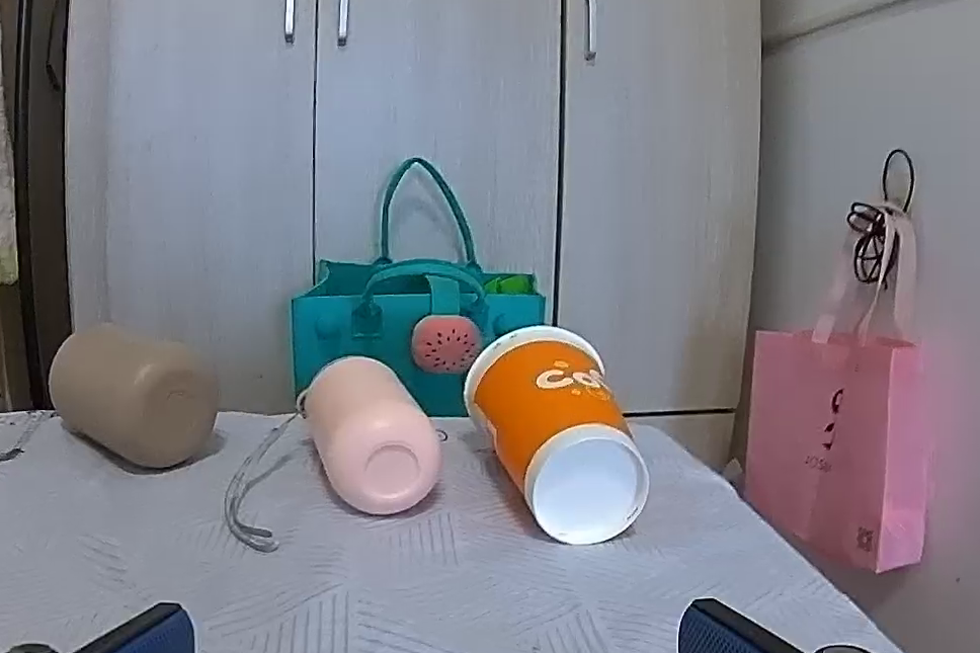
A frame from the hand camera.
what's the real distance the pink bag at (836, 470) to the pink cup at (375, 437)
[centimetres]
70.2 cm

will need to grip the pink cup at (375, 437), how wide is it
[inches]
2.2 in

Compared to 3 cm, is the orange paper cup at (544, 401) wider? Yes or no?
Yes

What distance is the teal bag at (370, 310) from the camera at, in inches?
33.3 in

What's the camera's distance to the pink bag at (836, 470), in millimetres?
830 mm

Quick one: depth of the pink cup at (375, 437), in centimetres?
36.6 cm

